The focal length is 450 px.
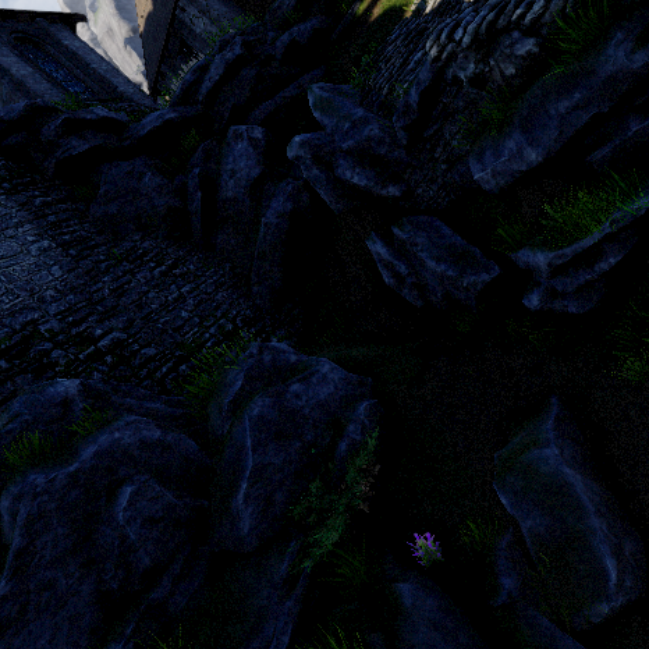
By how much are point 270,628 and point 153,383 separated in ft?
26.5

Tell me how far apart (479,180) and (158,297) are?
418 inches

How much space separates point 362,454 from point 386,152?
8073 mm

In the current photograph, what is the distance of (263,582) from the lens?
6.72 metres

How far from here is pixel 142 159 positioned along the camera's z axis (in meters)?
17.9

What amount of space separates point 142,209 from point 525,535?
1587 centimetres

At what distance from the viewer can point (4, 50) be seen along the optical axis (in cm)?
1933

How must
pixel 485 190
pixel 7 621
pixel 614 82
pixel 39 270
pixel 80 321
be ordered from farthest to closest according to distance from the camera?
pixel 39 270
pixel 80 321
pixel 485 190
pixel 7 621
pixel 614 82

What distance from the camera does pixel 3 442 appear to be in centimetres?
890

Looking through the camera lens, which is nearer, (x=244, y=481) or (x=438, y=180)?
(x=244, y=481)

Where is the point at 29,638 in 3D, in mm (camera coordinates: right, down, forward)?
(-4312, 4677, 6873)

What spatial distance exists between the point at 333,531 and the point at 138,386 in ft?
26.0

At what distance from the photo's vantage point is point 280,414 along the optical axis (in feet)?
28.6

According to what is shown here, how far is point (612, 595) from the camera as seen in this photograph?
4.95 m

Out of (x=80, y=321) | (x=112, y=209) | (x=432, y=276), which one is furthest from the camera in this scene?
(x=112, y=209)

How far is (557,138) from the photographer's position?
7.17 meters

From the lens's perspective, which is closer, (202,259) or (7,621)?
(7,621)

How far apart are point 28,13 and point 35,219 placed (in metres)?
12.0

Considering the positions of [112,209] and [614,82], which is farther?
[112,209]

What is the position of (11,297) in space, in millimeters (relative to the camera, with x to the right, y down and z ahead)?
(-8573, -695, 13460)

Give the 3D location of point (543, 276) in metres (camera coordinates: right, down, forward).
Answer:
(4.07, -0.87, 7.88)

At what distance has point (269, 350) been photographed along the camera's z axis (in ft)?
36.8

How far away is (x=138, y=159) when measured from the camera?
58.4 ft
